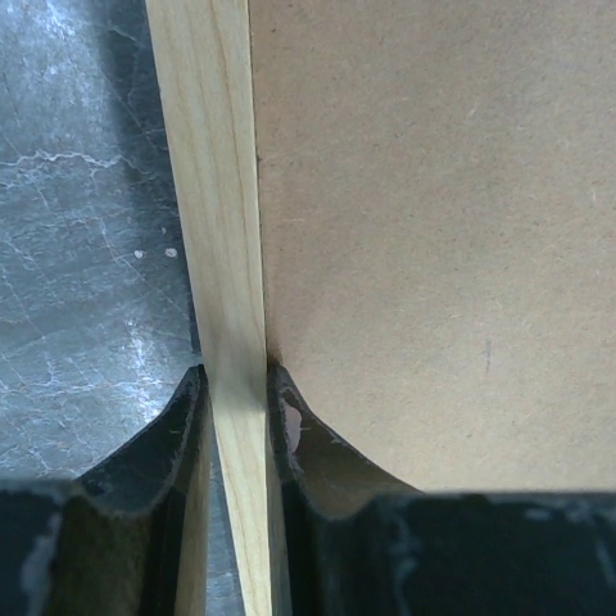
Prompt: Give the distance from the end effector fingertips to the wooden strip seen at (x=231, y=304). Report lengths in inches. A rough figure will do.
Response: 1

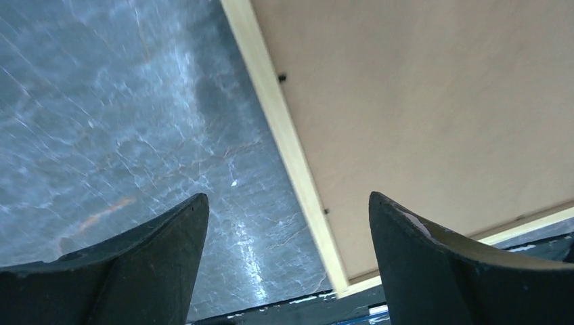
Prompt: Give the distance from the end effector fingertips to the wooden strip seen at (x=248, y=25). Report lengths in inches. A rough figure will do.
Response: 4

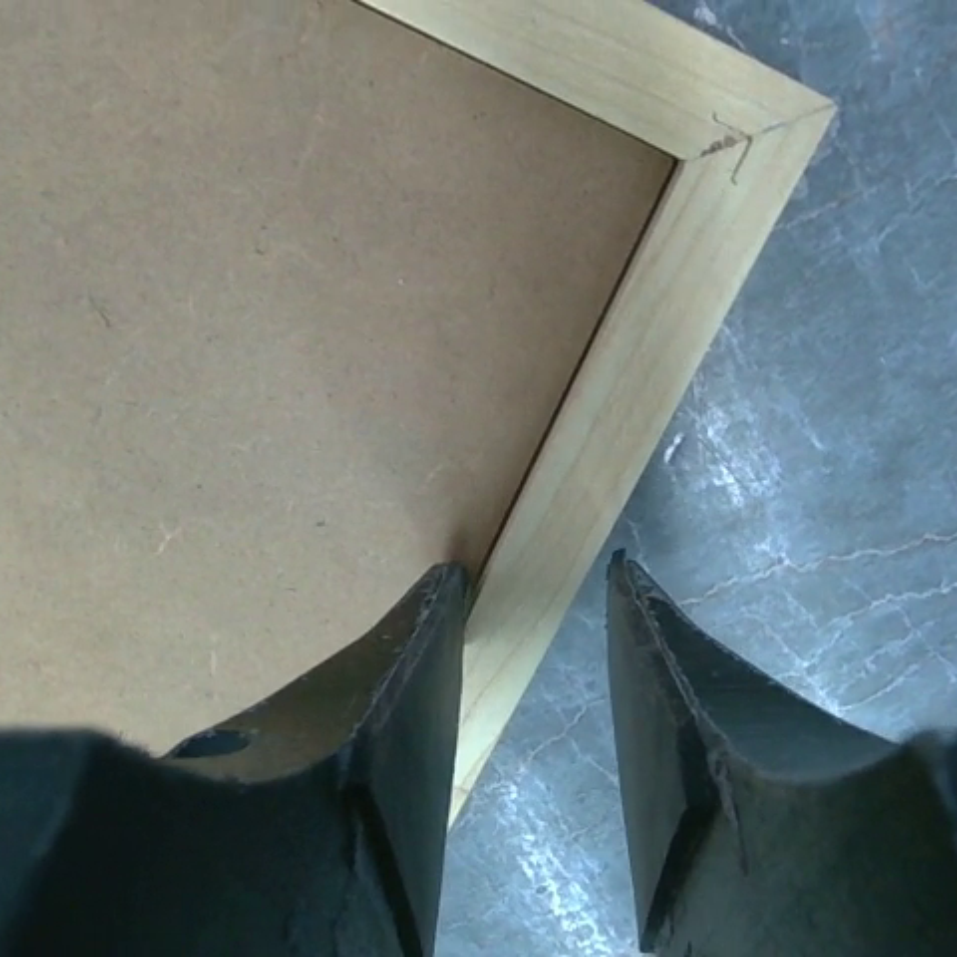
Prompt: Give the distance from the end effector fingertips to the wooden strip seen at (x=621, y=60). Report lengths in inches. A rough figure will do.
Response: 3

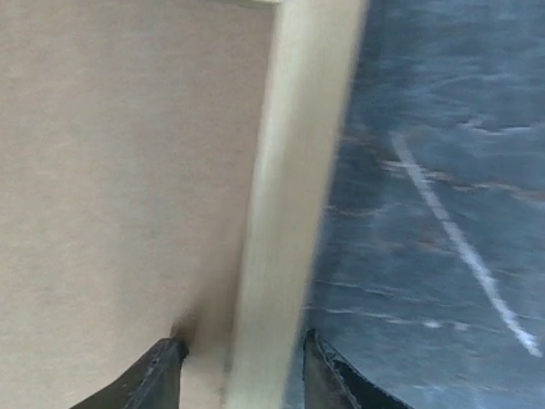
Prompt: Give the distance from the end effector fingertips to the wooden strip seen at (x=319, y=16). Report lengths in inches. A rough figure will do.
Response: 3

